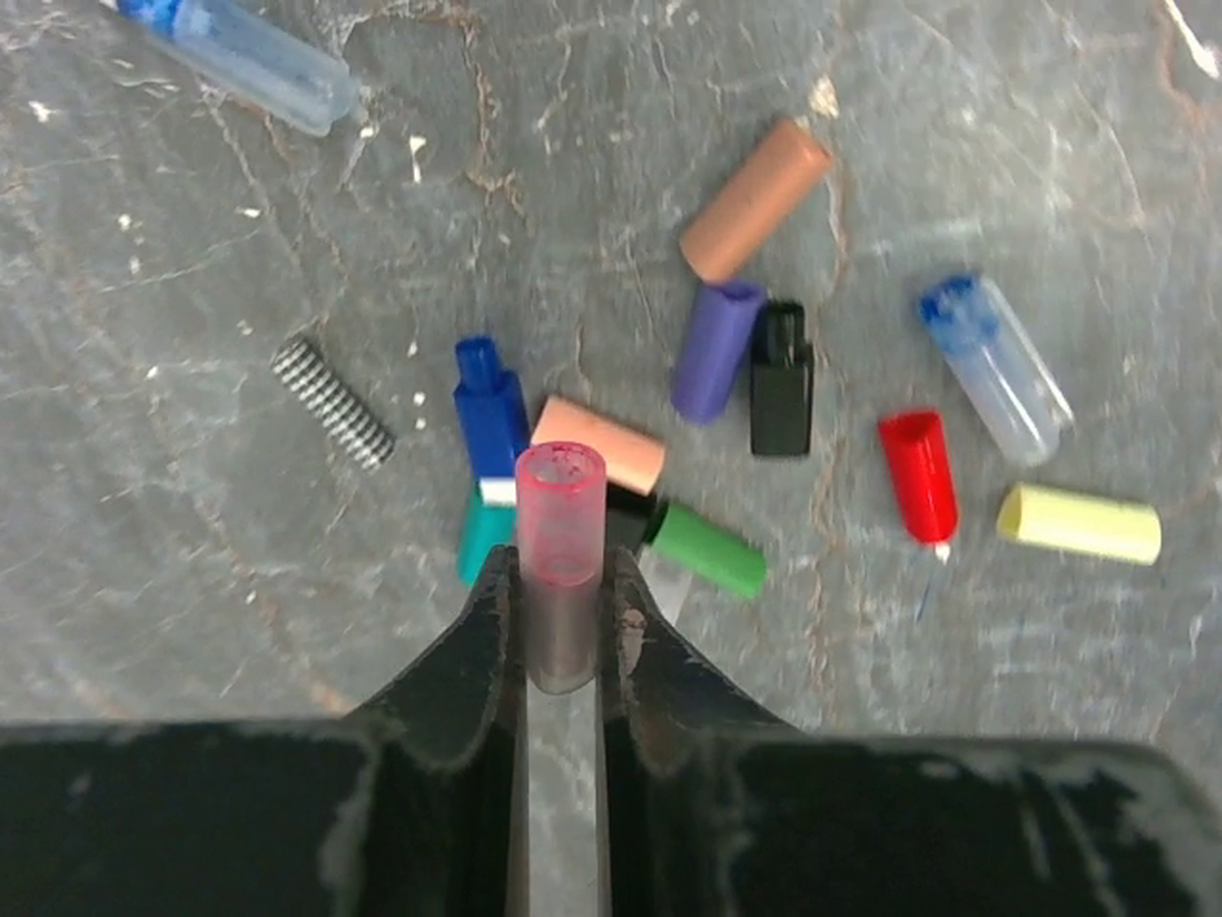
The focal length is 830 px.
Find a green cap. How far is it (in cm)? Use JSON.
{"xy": [692, 543], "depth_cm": 20.1}
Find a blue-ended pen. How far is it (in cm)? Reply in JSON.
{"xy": [270, 67], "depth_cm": 16.1}
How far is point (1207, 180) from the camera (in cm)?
14.3
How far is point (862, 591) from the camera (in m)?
0.21
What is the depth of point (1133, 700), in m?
0.22
